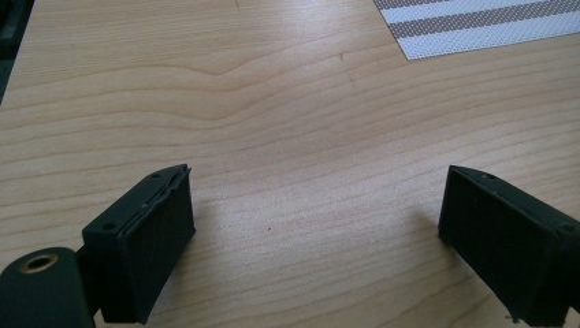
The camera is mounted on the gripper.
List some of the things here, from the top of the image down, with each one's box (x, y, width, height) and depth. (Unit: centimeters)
- striped woven placemat: [375, 0, 205, 60], 14.7 cm
- black plastic object: [0, 165, 196, 163], 6.9 cm
- black plastic object: [439, 167, 141, 160], 7.2 cm

